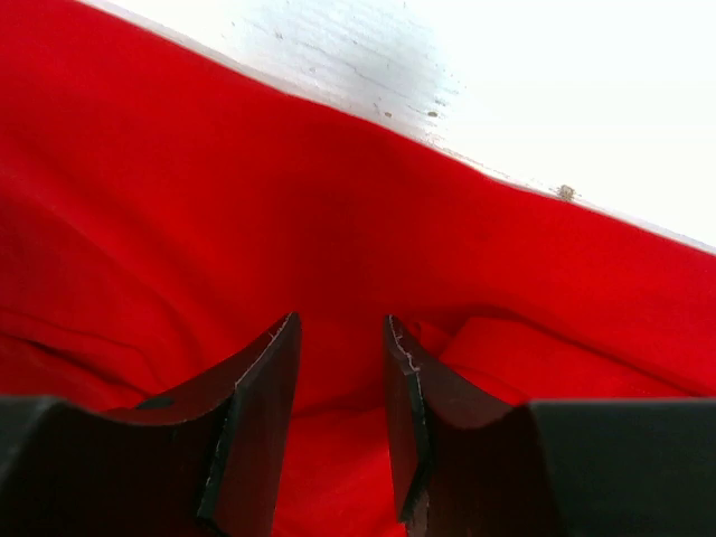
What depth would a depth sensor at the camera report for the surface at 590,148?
5.9 inches

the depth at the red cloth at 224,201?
6.3 inches

